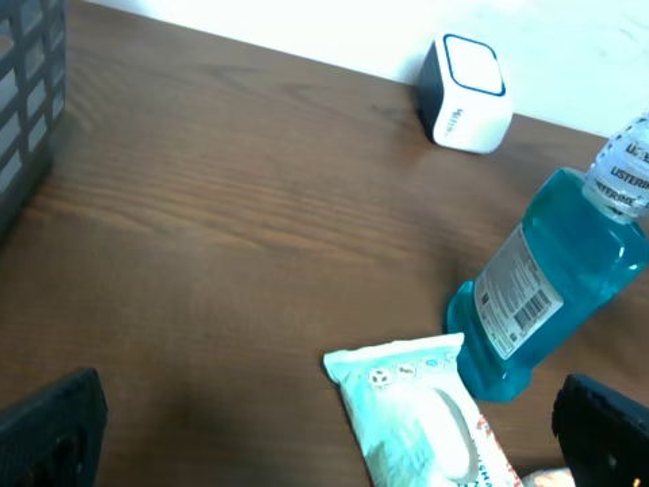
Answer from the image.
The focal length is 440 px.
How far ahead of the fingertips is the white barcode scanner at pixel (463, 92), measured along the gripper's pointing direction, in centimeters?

40.9 cm

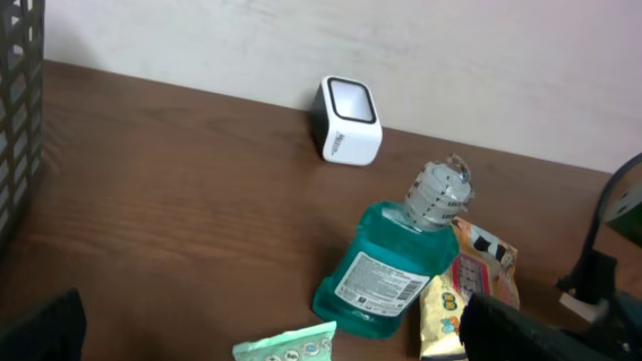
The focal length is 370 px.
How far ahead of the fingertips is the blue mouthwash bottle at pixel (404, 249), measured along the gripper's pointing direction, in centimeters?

14.6 cm

